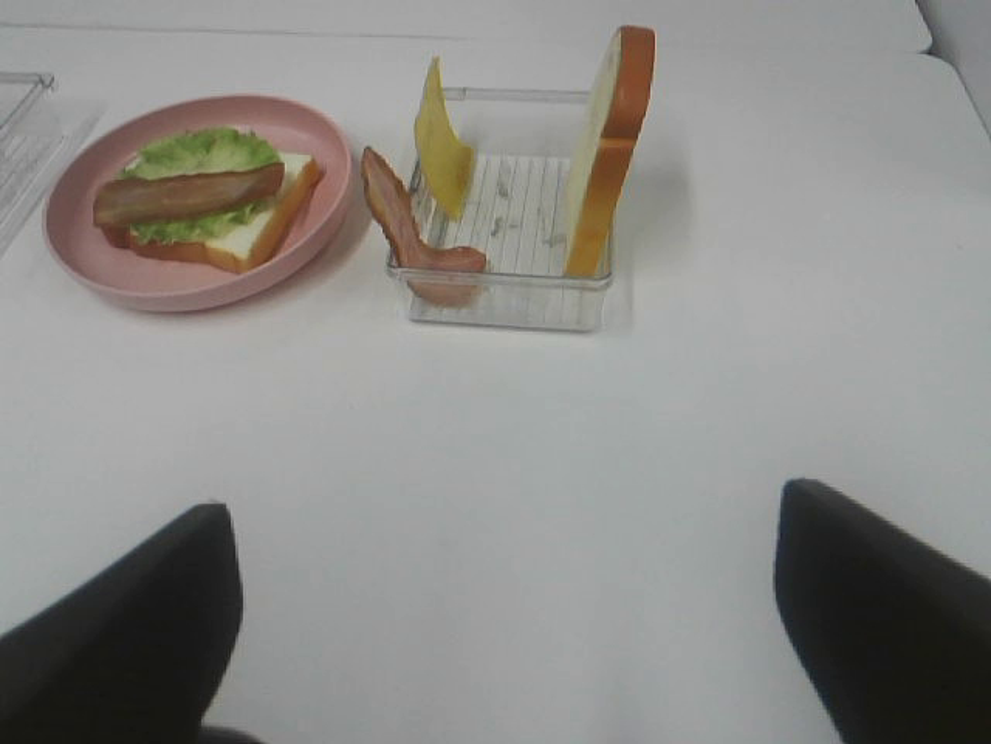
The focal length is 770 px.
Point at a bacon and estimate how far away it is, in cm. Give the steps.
Location: (126, 202)
Endpoints: (93, 205), (280, 182)
Size in pixels = √((280 - 93)² + (205 - 182)²) = 188 px
Real size ≈ 12.4 cm
Distance from the camera = focal length · real size / size in pixels = 770 · 12.4 / 188 = 50.8 cm
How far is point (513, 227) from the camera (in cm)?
53.6
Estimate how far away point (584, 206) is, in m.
0.452
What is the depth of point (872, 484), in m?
0.401
